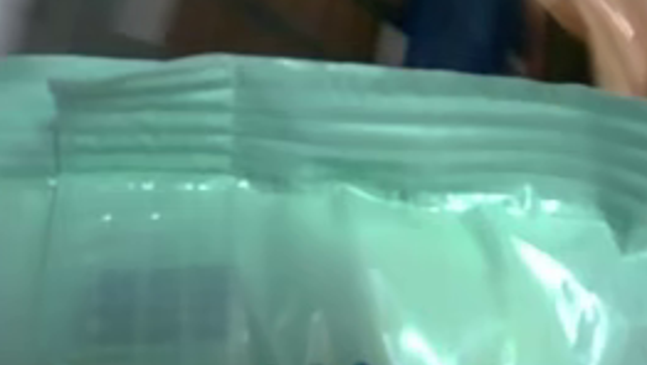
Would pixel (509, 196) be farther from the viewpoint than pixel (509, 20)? nope
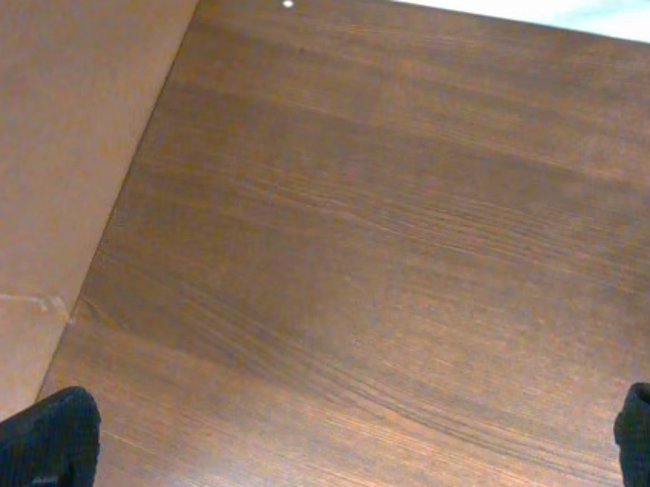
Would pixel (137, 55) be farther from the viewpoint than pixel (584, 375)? yep
